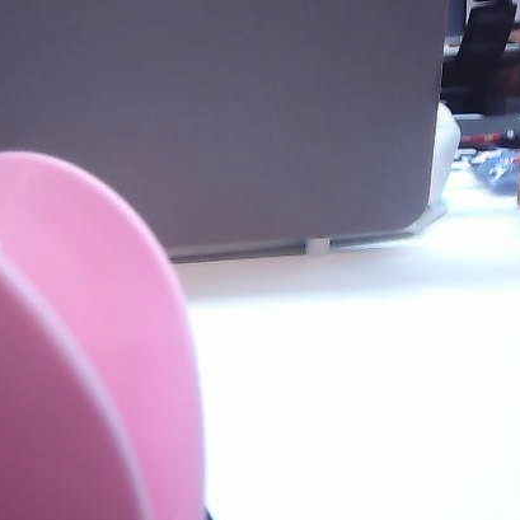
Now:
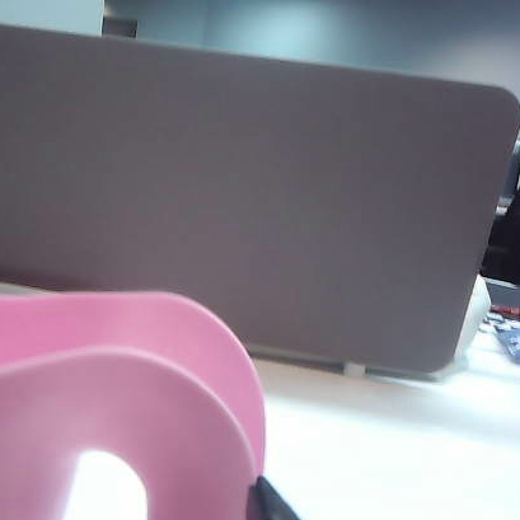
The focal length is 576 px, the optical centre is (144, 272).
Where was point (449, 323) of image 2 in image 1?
[416, 163]
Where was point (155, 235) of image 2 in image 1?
[47, 143]
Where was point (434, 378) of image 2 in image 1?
[411, 232]
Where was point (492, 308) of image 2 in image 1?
[462, 141]
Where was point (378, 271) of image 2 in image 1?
[321, 121]
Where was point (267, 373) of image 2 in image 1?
[219, 274]
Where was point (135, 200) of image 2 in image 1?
[9, 104]
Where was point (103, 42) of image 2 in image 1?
out of view
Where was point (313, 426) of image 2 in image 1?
[277, 323]
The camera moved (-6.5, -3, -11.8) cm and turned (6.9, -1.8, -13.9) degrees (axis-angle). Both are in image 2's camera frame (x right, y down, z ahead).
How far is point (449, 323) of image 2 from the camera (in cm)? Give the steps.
Same point in image 1: (416, 163)
Lens distortion: small
Corrected for the turn = (416, 163) rotated by (-6.9, 1.8, 13.9) degrees = (446, 303)
Disparity in y = 303 − 323 = -20 px
Pixels from centre = 303 − 272 = 31 px
Depth = (focal length × move down − pixels from centre × move ahead) ÷ disparity = (576 × (-3) − 31 × (-11.8)) ÷ (-20) = (-1728 − (-365.8)) ÷ (-20) = -1362.2 ÷ (-20) = 68.1 cm
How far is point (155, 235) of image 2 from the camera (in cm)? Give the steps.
Same point in image 1: (47, 143)
Lens distortion: small
Corrected for the turn = (47, 143) rotated by (-6.9, 1.8, 13.9) degrees = (92, 197)
Disparity in x = 92 − 155 = -63 px
Pixels from centre = 92 − 144 = -52 px
Depth = (focal length × move right − pixels from centre × move ahead) ÷ disparity = (576 × (-6.5) − (-52) × (-11.8)) ÷ (-63) = (-3744 − 613.6) ÷ (-63) = -4357.6 ÷ (-63) = 69.2 cm
